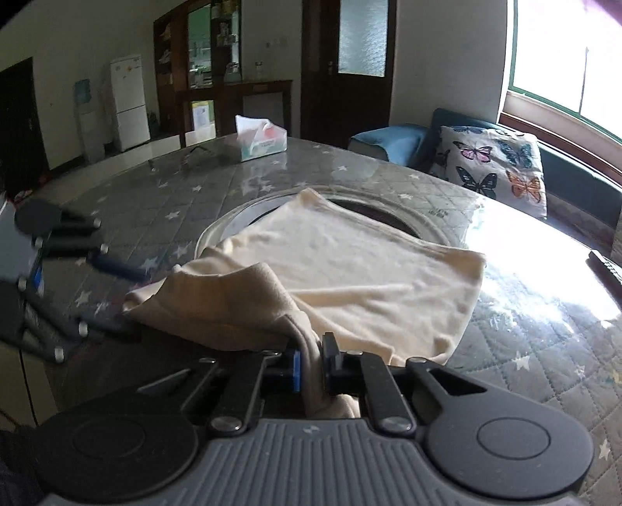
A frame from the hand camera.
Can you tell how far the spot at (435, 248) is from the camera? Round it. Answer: 33 centimeters.
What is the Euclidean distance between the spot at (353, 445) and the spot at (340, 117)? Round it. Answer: 259 centimeters.
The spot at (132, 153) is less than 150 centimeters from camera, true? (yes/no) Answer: No.
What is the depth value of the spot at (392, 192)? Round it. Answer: 47 centimeters.
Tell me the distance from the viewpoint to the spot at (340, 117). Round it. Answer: 225 centimeters.
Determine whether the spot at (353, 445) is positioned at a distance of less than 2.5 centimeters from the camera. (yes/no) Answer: No.
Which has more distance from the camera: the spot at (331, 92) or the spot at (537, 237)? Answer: The spot at (331, 92).
